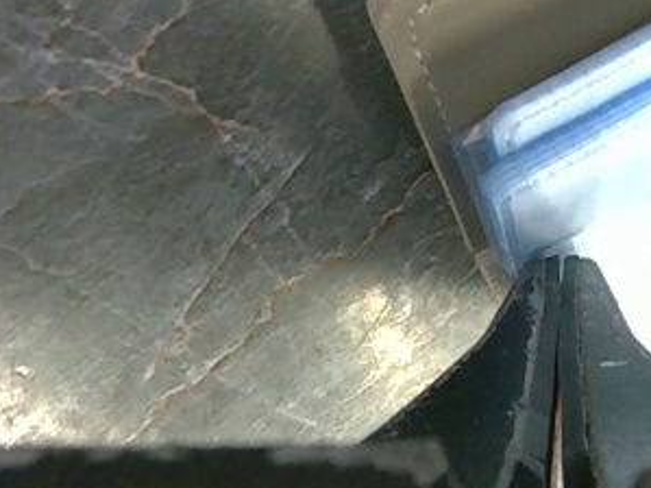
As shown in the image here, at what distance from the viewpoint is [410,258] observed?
13.7cm

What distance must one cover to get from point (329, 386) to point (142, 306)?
0.116ft

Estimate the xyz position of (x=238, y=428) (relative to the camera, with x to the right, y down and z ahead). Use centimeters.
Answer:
(-1.1, 2.6, 14.3)

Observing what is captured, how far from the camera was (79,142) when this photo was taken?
4.15 inches

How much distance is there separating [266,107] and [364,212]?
0.023 metres

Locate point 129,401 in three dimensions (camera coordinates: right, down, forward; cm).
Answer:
(-2.3, 1.9, 13.1)

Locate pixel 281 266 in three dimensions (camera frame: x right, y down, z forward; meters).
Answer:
(-0.005, 0.003, 0.127)

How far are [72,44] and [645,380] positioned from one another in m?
0.064

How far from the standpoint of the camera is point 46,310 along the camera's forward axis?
4.59 inches

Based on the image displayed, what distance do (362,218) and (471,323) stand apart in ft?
0.111

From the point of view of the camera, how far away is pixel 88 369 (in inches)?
4.90

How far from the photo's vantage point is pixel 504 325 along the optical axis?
11.0 centimetres

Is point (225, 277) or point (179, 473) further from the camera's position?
point (225, 277)

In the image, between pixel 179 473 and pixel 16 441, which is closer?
pixel 179 473

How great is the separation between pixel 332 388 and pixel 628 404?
68 millimetres

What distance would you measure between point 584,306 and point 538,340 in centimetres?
1.3

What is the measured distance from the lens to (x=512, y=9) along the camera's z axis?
11.3 cm

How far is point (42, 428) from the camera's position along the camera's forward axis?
127 mm

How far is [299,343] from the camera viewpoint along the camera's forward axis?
138mm

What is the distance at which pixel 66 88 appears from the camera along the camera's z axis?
0.331ft

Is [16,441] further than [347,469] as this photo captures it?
Yes
